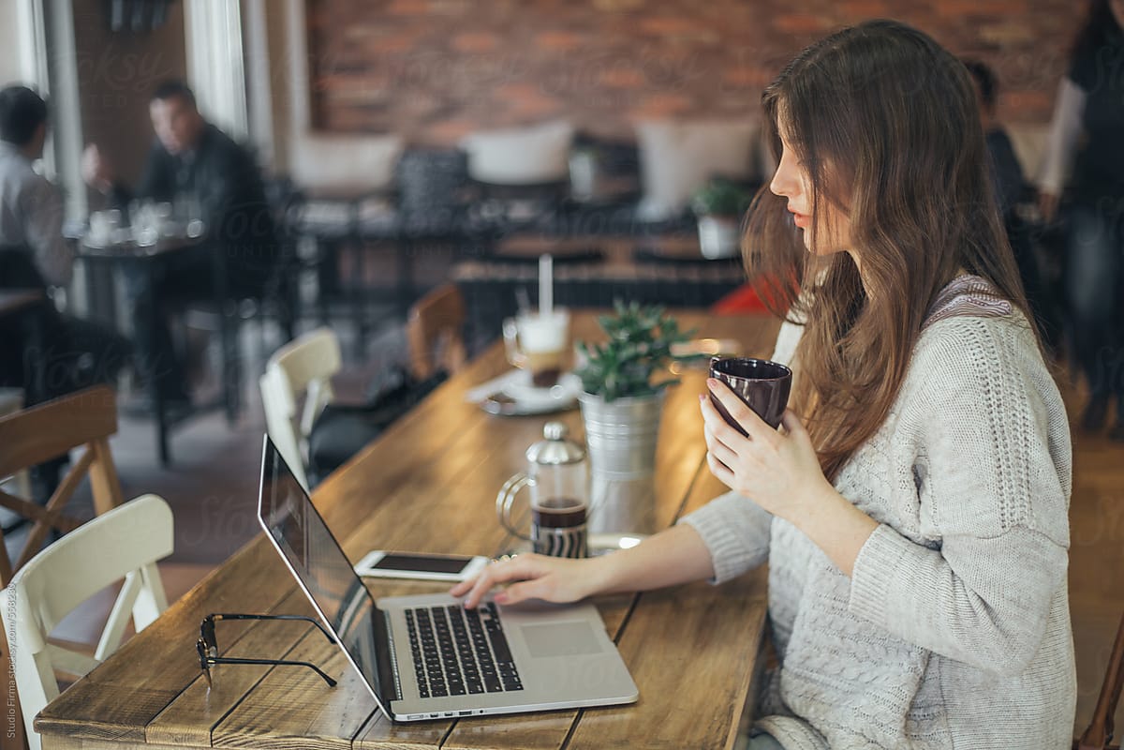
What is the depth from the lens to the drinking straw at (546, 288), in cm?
233.2
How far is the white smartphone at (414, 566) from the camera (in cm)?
148.2
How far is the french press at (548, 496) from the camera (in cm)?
153.8
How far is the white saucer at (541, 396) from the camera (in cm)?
230.9
